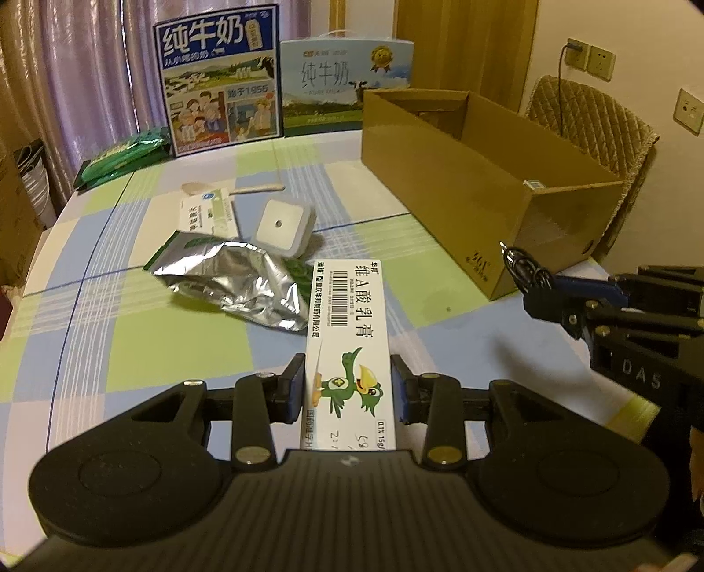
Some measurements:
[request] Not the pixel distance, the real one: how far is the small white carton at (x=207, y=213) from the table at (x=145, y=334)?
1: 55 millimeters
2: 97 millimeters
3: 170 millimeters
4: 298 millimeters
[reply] 3
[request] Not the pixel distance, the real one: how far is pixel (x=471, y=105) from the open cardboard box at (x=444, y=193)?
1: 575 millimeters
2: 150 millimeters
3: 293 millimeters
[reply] 3
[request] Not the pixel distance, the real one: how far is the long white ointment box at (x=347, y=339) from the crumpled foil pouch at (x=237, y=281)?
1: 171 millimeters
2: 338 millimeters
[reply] 1
